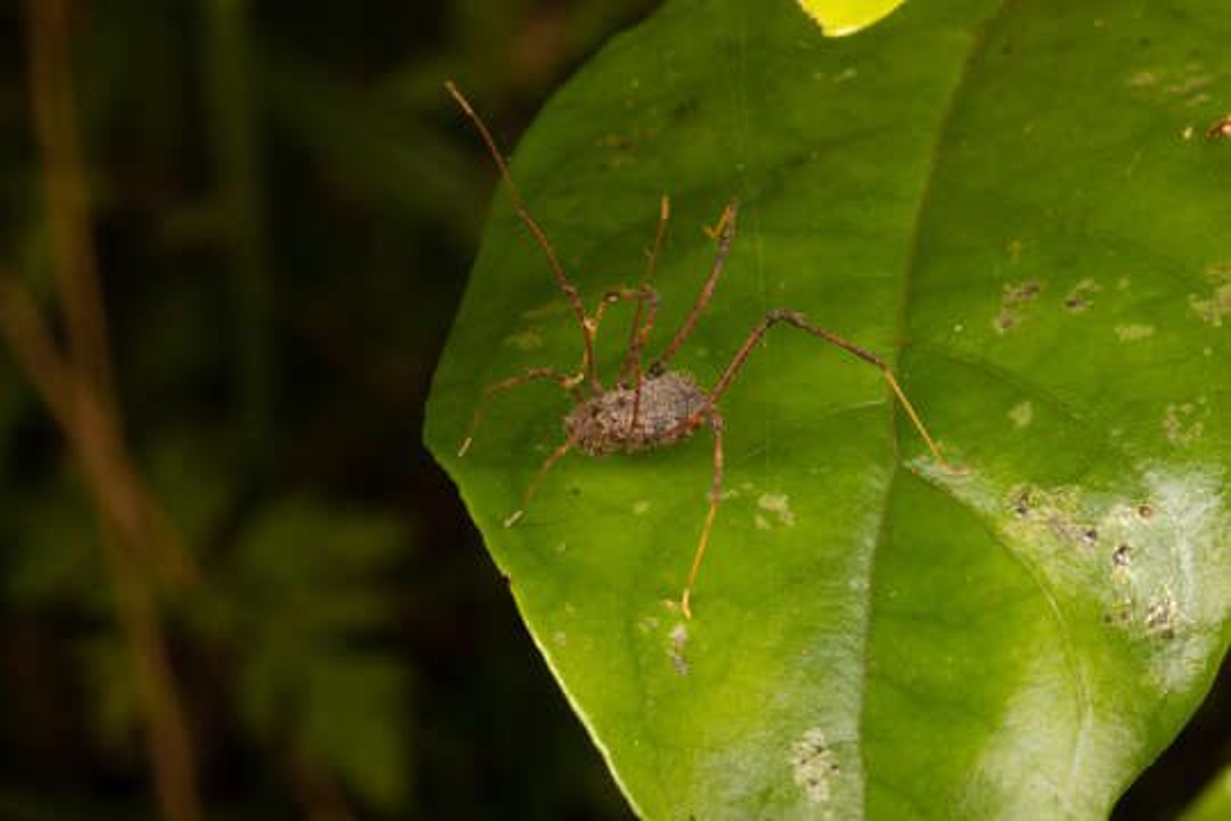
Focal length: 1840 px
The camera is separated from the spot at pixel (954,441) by 6.1 centimetres.
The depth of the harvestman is 7.3 centimetres.
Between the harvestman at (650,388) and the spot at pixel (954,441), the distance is 1.6 centimetres.
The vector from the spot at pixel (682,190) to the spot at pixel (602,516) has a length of 1.3 centimetres.
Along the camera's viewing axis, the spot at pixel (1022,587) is 5.9 centimetres out.
